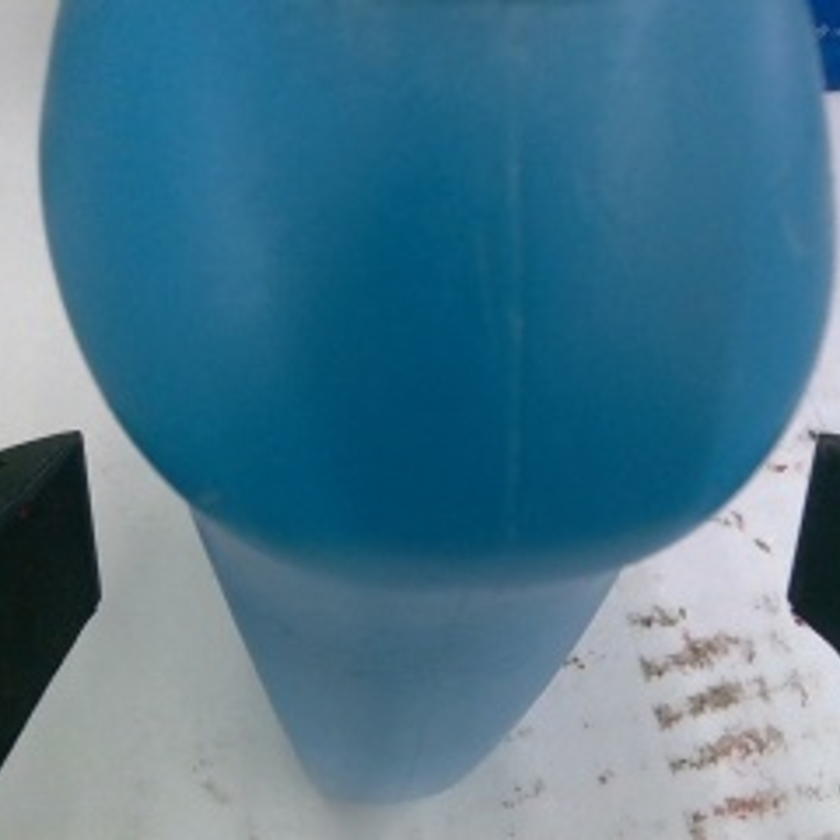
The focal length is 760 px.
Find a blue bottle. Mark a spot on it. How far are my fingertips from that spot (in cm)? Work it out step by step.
Where the fingertips would meet: at (429, 463), depth ~ 11.2 cm
Blue bottle: at (439, 218), depth ~ 3.4 cm
Ahead = object depth - fingertip depth = 3.4 - 11.2 = -7.8 cm
Right of the fingertips ~ -0.6 cm
Down from the fingertips ~ -1.5 cm
Total distance = sqrt(ahead**2 + right**2 + down**2) = sqrt((-7.8)**2 + (-0.6)**2 + (-1.5)**2) = 8.0 cm
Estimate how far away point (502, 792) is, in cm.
17.2
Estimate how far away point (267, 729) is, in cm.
17.8
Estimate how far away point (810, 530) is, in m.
0.091
